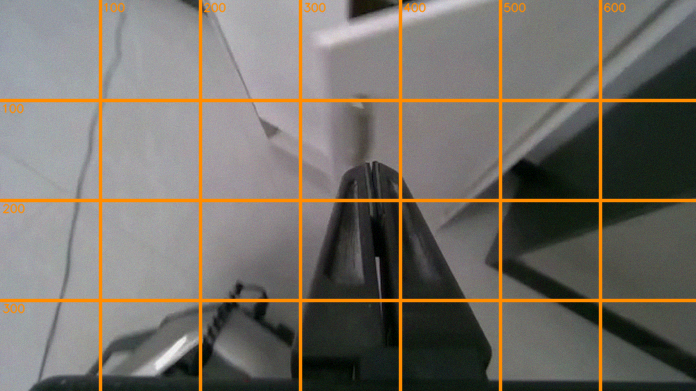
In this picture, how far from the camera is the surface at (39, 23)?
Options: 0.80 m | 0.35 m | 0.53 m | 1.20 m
1.20 m
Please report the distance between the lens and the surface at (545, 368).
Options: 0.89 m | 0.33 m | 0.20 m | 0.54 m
0.89 m
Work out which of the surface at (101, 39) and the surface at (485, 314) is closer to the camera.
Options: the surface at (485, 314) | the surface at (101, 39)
the surface at (485, 314)
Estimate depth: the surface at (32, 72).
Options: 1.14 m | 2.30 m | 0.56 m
1.14 m
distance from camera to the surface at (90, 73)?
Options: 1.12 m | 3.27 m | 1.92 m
1.12 m
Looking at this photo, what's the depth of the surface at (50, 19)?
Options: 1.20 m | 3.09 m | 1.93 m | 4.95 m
1.20 m
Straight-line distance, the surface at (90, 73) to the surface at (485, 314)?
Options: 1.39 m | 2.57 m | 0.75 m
1.39 m
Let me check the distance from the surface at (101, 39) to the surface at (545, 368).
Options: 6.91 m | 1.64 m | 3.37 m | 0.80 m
1.64 m
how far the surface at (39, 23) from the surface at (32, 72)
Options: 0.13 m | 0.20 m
0.20 m
